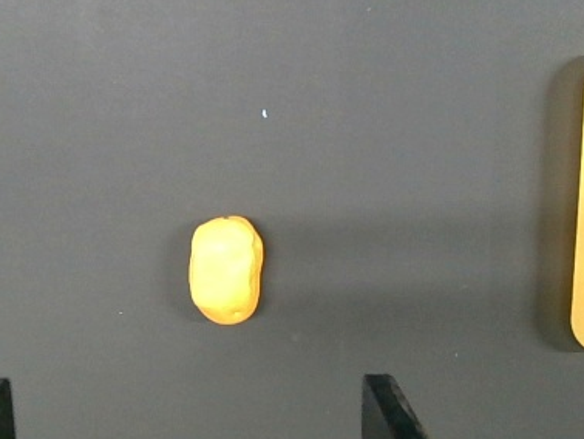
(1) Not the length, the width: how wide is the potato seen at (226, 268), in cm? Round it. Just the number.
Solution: 6
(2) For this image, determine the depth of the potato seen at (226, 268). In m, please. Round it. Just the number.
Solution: 0.48
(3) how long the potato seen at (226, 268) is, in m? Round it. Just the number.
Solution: 0.09
